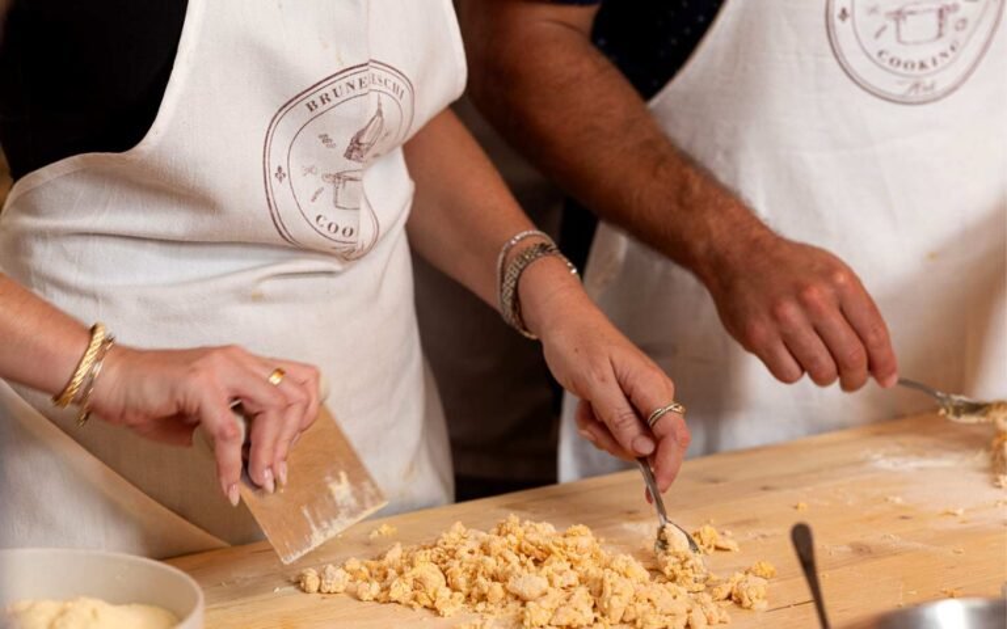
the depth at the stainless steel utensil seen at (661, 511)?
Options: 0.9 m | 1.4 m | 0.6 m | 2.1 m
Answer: 1.4 m
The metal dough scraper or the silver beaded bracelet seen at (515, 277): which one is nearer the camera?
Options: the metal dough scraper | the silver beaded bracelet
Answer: the metal dough scraper
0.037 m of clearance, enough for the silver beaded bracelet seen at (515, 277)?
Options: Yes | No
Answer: No
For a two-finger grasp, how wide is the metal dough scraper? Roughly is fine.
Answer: 0.1 m
